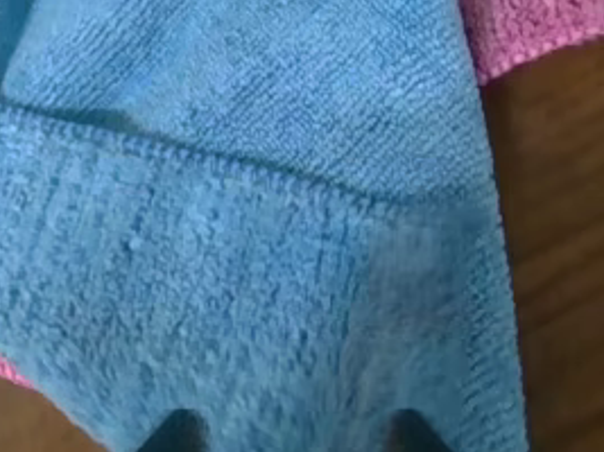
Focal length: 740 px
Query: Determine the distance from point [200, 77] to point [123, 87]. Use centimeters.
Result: 2.2 cm.
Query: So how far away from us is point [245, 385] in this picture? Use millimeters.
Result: 122 mm.
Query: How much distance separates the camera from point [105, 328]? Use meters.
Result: 0.138 m.
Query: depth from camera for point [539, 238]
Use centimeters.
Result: 13.4 cm.
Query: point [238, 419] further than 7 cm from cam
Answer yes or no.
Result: Yes.
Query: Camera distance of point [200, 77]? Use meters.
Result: 0.153 m.
